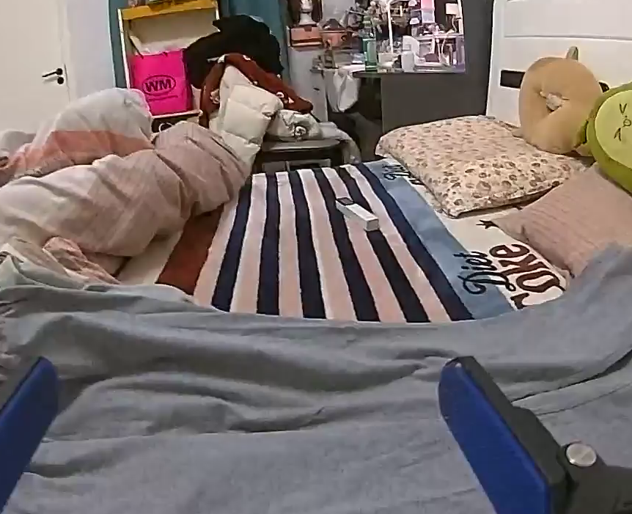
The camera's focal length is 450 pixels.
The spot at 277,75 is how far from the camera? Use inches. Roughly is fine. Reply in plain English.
The spot at 277,75 appears at a camera distance of 84 in.

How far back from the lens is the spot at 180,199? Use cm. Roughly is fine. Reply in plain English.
The depth of the spot at 180,199 is 86 cm.

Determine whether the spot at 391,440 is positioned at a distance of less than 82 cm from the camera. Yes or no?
Yes

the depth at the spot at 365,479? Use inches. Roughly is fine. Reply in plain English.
Seen from the camera, the spot at 365,479 lies at a depth of 14 in.

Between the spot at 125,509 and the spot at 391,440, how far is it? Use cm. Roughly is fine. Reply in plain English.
A straight line from the spot at 391,440 to the spot at 125,509 would be 25 cm long.

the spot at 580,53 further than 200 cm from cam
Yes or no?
No

